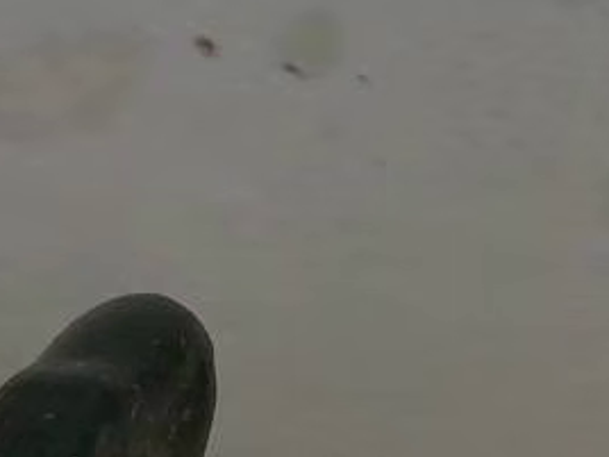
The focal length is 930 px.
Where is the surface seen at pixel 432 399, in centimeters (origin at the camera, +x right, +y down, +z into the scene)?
(4.4, 5.8, 30.8)

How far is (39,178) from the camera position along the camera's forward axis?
0.313m

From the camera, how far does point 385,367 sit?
308 millimetres

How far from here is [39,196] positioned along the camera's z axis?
315 mm

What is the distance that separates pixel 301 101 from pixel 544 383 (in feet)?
0.397

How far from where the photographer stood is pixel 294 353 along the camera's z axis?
313 millimetres

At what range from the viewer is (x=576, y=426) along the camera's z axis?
30.1 centimetres

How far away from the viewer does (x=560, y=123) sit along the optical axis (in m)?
0.272

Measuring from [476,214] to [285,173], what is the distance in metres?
0.061

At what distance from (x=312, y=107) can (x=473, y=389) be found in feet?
0.352

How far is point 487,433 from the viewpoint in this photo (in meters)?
0.308

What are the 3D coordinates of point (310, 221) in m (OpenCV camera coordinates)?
(0.002, -0.002, 0.298)

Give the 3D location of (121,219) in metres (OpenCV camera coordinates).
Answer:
(-0.058, -0.003, 0.311)

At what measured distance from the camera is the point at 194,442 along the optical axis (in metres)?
0.096

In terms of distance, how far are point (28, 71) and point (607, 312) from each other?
0.647 feet

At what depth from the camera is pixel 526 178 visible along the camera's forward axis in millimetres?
279

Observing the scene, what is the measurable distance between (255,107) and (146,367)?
21.2cm

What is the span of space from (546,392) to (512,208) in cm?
6.5
